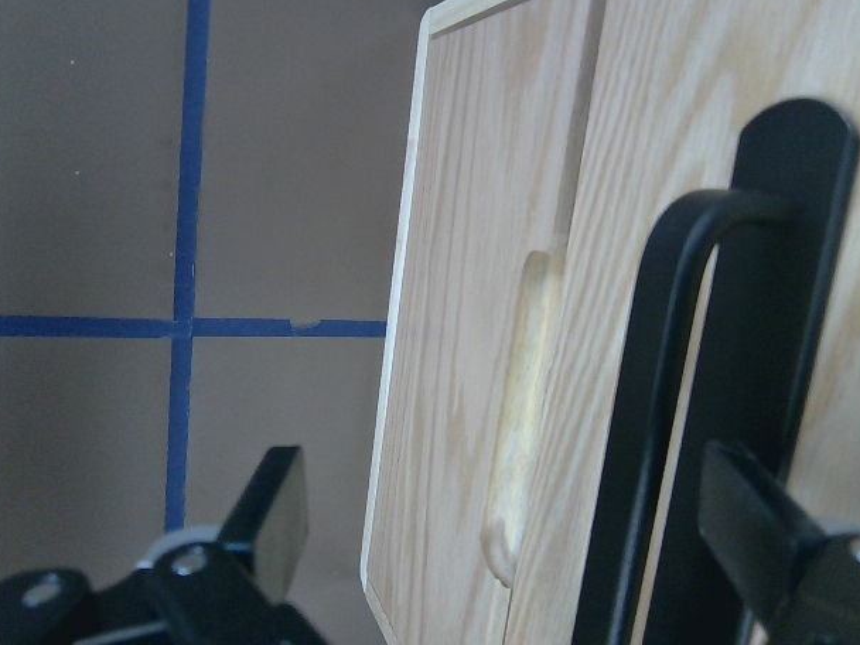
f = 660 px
Q: What's the move from fingertips to the handle at (777, 234), per gripper axis? Roughly is fine.
A: right 60 mm, up 56 mm, back 1 mm
